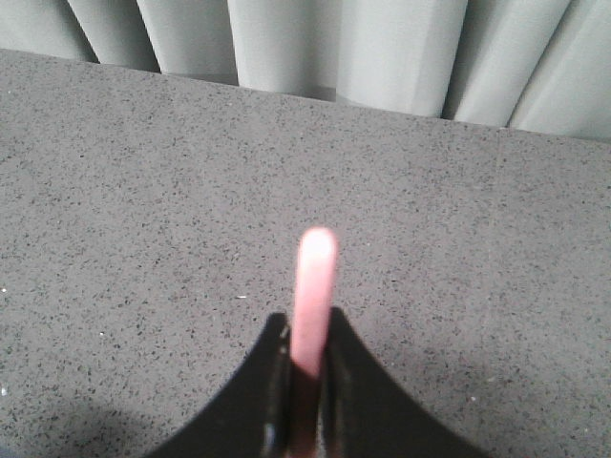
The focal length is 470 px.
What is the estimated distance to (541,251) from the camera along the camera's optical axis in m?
0.321

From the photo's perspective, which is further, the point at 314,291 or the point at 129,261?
the point at 129,261

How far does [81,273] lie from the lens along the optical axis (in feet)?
1.071

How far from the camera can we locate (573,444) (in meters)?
0.253

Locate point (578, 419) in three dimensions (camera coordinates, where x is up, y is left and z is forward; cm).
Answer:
(-11.1, -15.1, 26.0)

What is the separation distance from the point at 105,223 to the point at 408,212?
0.223 m

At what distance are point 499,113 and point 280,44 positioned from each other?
189 mm

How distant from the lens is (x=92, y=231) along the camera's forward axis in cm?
34.6

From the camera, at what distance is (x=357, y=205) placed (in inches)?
13.77

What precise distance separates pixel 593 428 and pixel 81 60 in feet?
1.685

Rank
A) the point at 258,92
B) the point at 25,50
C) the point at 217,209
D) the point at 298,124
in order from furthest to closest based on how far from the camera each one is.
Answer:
the point at 25,50, the point at 258,92, the point at 298,124, the point at 217,209

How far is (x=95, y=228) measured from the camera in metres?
0.348

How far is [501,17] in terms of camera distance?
1.067 ft

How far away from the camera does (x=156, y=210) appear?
355 mm

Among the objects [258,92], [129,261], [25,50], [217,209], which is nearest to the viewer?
[129,261]

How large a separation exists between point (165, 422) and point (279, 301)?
96mm

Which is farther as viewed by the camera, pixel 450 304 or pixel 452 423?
pixel 450 304

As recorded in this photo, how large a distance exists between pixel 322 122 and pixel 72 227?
21.3cm

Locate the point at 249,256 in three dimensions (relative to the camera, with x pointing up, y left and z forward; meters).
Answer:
(-0.027, 0.037, 0.328)

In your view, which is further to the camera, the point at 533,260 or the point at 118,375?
the point at 533,260

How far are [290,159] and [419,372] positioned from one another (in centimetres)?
18.8

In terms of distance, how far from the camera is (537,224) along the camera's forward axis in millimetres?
333

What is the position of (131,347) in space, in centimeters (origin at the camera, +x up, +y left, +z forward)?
(-8.1, 10.7, 29.4)
